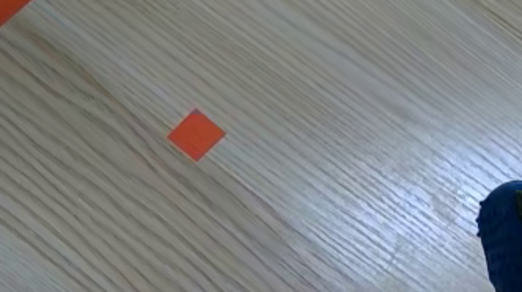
**Question:** Let me know the depth of the small orange-red square at (197,134).
**Answer:** 29.6 cm

**Question:** Before the grasp: does the small orange-red square at (197,134) fit within a 4 cm grip aperture? Write 1 for yes and 0 for no.
**Answer:** 1

